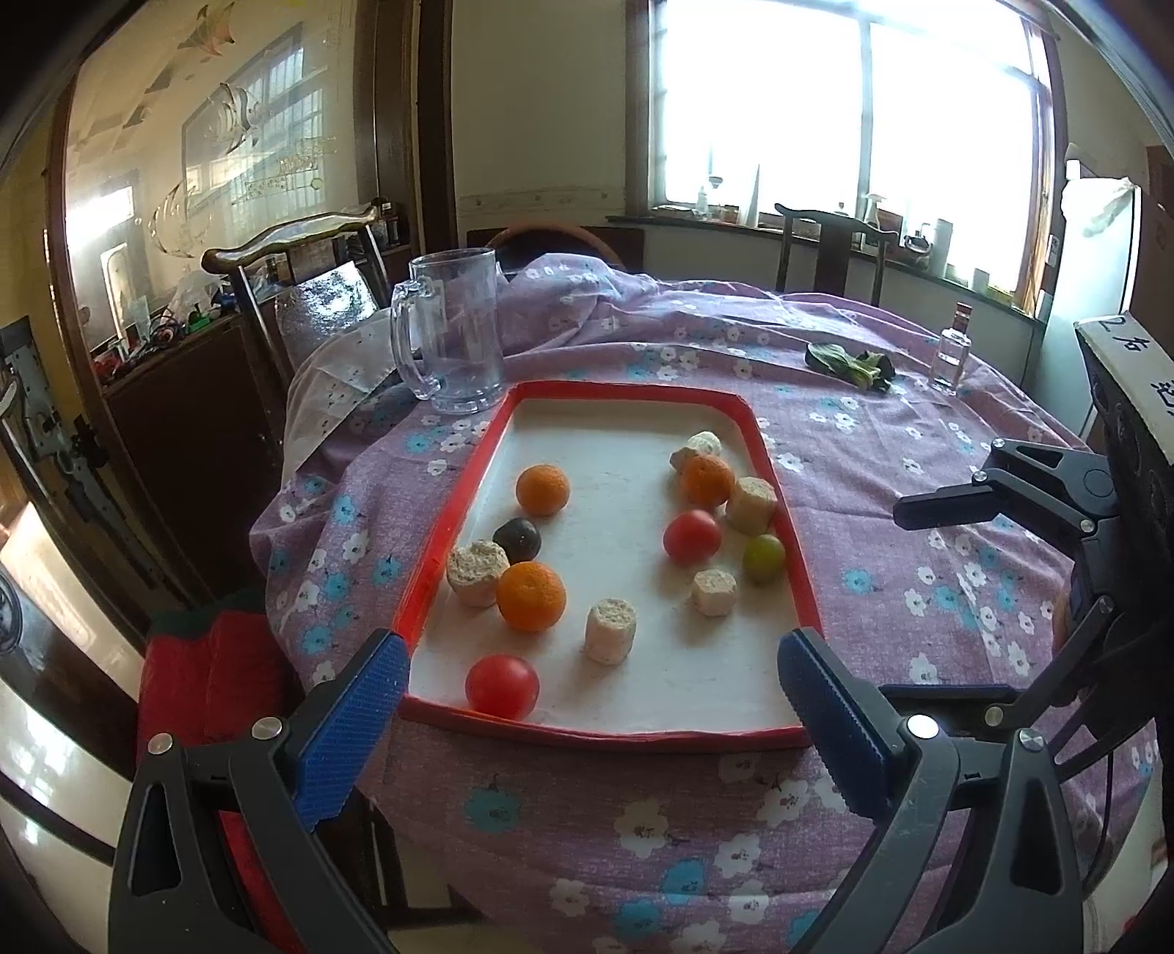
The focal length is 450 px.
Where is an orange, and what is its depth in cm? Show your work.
Position in the image: (532, 597)
Endpoints: (531, 561), (531, 632)
Apparent size = 632 - 561 = 71 px
True size ≈ 3.6 cm
Depth = focal length × true size / apparent size = 450 × 3.6 / 71 = 22.8 cm
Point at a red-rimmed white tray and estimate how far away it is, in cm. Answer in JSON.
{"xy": [698, 684], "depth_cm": 20.6}
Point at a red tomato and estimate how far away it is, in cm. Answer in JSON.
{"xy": [499, 684], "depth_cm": 18.0}
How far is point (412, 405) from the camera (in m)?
0.44
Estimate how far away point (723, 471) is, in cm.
29.2
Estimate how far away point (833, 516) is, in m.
0.30
